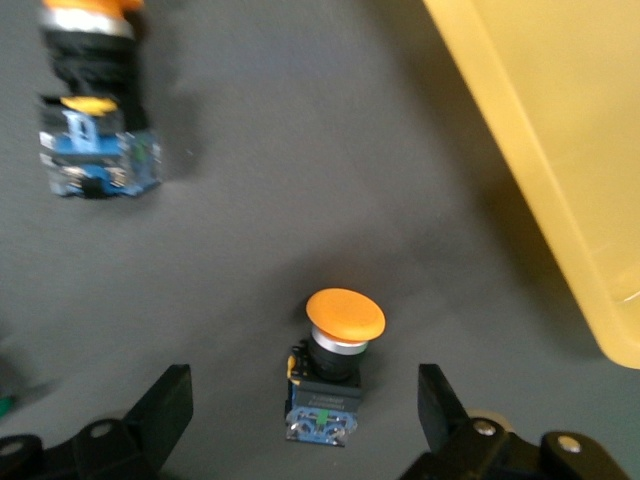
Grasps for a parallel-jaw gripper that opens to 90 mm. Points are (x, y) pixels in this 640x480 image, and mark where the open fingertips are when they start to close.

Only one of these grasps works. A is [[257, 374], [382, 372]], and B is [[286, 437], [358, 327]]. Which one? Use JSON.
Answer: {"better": "A", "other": "finger_hits_object"}

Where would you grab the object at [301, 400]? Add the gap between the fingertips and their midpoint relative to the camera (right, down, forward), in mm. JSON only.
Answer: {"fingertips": [[269, 349], [376, 366]], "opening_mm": 60, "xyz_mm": [1, 63, 210]}

